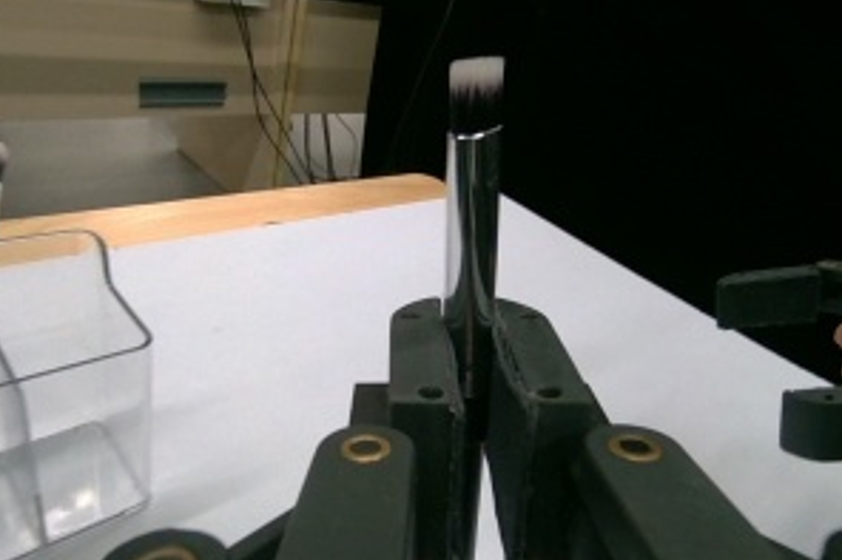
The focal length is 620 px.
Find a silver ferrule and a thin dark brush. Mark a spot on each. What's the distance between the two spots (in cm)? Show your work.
Silver ferrule: at (473, 149), depth ≈ 8.7 cm
Thin dark brush: at (479, 72), depth ≈ 8.3 cm
Gap in the image plane ≈ 0.9 cm
Depth gap = 8.7 - 8.3 = 0.4 cm
Total distance = sqrt(gap in the image plane^2 + depth gap^2) = sqrt(0.9^2 + 0.4^2) = 1.0 cm
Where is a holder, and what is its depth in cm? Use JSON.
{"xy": [52, 467], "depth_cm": 21.3}
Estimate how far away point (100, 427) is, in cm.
21.7
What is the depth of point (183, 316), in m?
0.368
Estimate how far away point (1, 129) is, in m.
1.896
